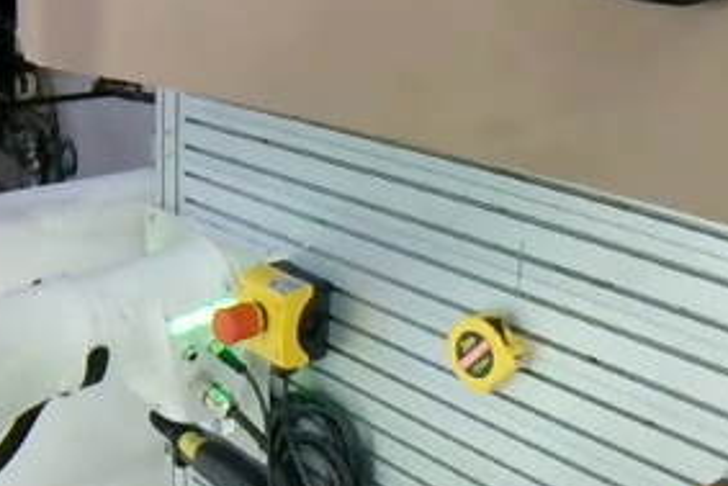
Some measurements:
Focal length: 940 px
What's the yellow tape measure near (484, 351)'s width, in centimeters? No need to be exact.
6cm

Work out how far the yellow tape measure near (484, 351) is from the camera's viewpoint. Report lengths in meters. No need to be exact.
0.74m

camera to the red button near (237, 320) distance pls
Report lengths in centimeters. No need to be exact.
83cm

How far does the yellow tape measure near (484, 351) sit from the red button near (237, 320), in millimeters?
241mm

